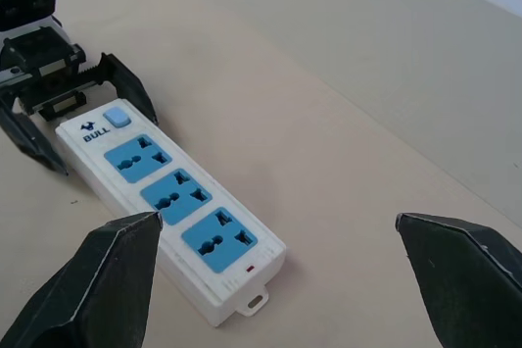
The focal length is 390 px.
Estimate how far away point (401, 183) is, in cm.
33.8
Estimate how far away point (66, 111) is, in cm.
32.1
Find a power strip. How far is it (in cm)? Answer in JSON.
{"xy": [218, 253], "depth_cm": 22.4}
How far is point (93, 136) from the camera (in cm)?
27.2
